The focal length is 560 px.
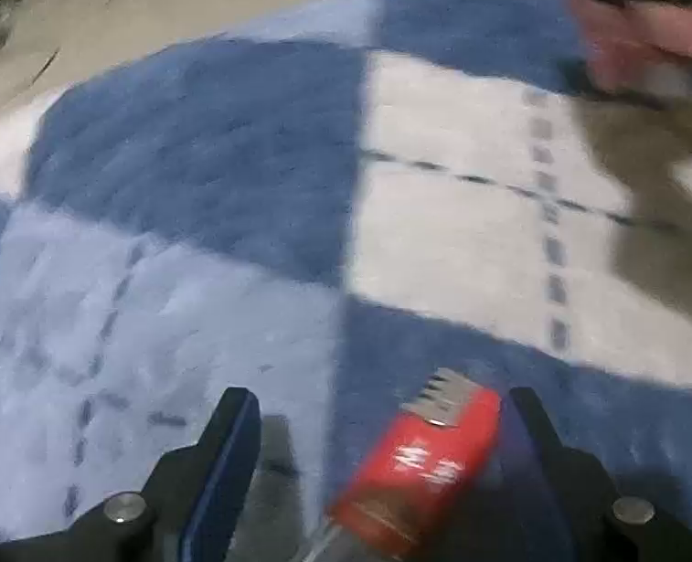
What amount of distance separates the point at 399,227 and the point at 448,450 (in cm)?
7.5

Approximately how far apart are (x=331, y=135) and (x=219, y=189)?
4.3 centimetres

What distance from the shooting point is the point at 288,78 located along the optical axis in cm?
20.7

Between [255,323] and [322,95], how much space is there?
3.66 inches

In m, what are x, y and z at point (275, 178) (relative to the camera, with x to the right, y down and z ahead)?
(-0.023, -0.033, 0.182)

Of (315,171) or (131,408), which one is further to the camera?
(315,171)

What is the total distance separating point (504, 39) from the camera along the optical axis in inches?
8.50

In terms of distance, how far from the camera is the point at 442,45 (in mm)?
215

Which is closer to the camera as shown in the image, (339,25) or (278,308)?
(278,308)

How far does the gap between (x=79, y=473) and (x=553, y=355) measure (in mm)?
133

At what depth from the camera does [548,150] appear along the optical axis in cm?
18.6

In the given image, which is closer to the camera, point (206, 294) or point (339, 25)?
point (206, 294)

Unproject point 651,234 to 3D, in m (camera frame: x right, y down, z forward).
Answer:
(0.099, -0.015, 0.165)

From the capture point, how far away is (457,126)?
19.4cm

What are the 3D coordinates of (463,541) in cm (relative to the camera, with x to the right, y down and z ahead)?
(2.6, 6.0, 11.8)

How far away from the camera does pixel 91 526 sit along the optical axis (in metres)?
0.073

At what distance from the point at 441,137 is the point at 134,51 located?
1.245m

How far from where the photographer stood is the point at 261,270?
0.541 feet

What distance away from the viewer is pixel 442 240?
169mm

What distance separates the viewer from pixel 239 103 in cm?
20.0

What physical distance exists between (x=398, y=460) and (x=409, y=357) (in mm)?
35
